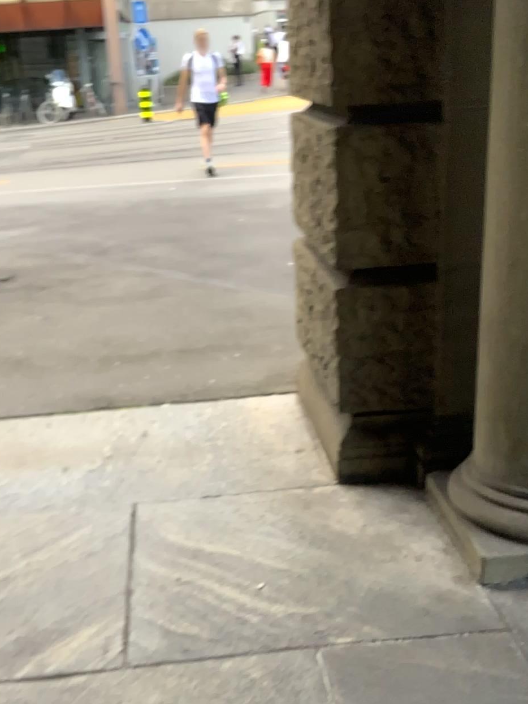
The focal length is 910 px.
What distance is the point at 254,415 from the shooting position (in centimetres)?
389

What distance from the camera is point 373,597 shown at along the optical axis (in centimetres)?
253

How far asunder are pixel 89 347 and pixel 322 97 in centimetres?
236

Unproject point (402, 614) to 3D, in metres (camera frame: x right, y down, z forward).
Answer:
(0.38, 0.71, 2.44)

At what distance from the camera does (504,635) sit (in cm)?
233

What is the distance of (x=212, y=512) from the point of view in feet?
10.0

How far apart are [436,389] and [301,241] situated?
2.34 ft

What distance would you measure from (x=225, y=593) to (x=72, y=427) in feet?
4.98

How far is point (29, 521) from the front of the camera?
10.0 feet

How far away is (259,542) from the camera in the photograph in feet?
9.34

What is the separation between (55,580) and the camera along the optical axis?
2.69 metres

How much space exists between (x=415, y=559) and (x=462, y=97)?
1.43m

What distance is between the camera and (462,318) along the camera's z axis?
310 cm

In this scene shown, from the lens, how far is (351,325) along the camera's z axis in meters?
3.11

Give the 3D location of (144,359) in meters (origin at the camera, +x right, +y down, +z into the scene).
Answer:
(-0.61, 0.04, 4.69)

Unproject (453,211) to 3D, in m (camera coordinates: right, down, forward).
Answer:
(0.62, -0.45, 3.00)
